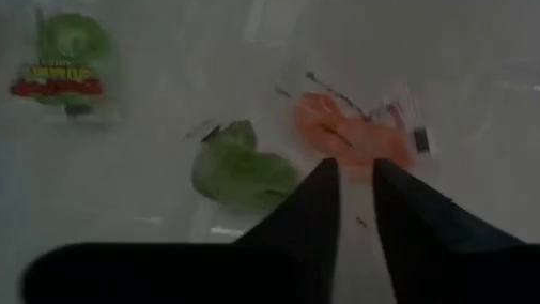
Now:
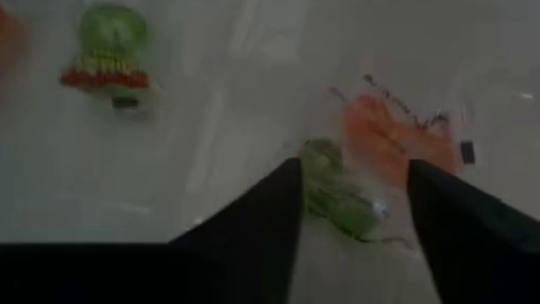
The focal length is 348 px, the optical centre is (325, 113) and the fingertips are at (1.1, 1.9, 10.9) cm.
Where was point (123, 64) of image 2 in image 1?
[74, 73]
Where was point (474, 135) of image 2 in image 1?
[427, 122]
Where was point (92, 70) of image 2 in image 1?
[42, 79]
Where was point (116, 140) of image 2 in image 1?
[69, 147]
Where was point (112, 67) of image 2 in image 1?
[63, 76]
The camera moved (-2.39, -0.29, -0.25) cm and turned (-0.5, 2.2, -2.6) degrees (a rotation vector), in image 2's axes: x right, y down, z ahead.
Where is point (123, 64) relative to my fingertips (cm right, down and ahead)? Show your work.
Same point in image 1: (74, 73)
Lens distortion: small
With the camera's turn undone = (74, 73) rotated by (0.5, -2.2, 2.6) degrees = (55, 57)
Parallax in x = 55 - 123 = -68 px
Pixels from centre = 55 - 325 = -270 px
Depth = (focal length × move right - pixels from centre × move ahead) / parallax = (348 × (-2.39) - (-270) × (-0.25)) / (-68) = (-831.72 - 67.5) / (-68) = -899.22 / (-68) = 13.2 cm
Right of the camera = (x - centre x) × depth / focal length = (123 - 325) × 13.2 / 348 = -7.7 cm
Down from the camera = (y - centre y) × depth / focal length = (64 - 113) × 13.2 / 348 = -1.9 cm
Offset = (right, down, depth) - fingertips = (-7.7, -1.9, 13.2) - (1.1, 1.9, 10.9) = (-8.8, -3.8, 2.3) cm
Is that point where the fingertips would close? no
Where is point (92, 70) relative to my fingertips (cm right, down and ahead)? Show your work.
Same point in image 1: (42, 79)
Lens distortion: small
With the camera's turn undone = (42, 79) rotated by (0.5, -2.2, 2.6) degrees = (21, 61)
Parallax in x = 21 - 92 = -71 px
Pixels from centre = 21 - 325 = -304 px
Depth = (focal length × move right - pixels from centre × move ahead) / parallax = (348 × (-2.39) - (-304) × (-0.25)) / (-71) = (-831.72 - 76) / (-71) = -907.72 / (-71) = 12.8 cm
Right of the camera = (x - centre x) × depth / focal length = (92 - 325) × 12.8 / 348 = -8.6 cm
Down from the camera = (y - centre y) × depth / focal length = (70 - 113) × 12.8 / 348 = -1.6 cm
Offset = (right, down, depth) - fingertips = (-8.6, -1.6, 12.8) - (1.1, 1.9, 10.9) = (-9.7, -3.5, 1.9) cm
Is that point where the fingertips would close? no
